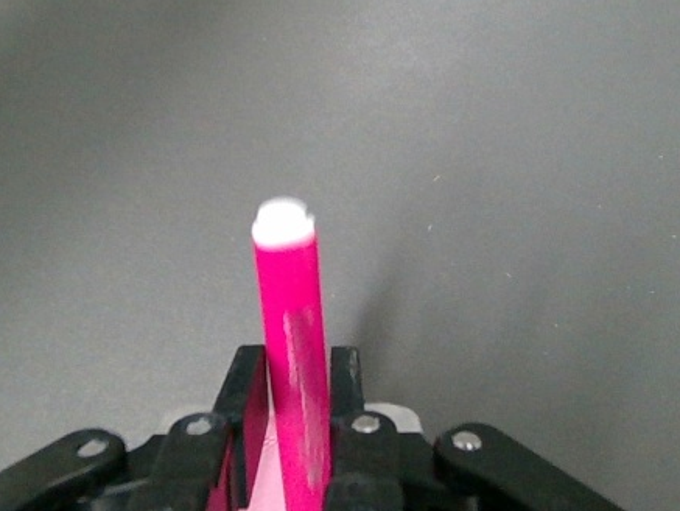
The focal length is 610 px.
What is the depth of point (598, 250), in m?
0.300
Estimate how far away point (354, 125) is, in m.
0.320
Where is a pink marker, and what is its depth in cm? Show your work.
Position in the image: (282, 231)
Edge pixels: (270, 374), (325, 367)
Size in the image = √((325 − 270)² + (374 − 367)²) = 55 px
Real size ≈ 1.3 cm
Distance from the camera = focal length × real size / size in the image = 610 × 1.3 / 55 = 14.4 cm
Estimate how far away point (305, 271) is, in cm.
13.5
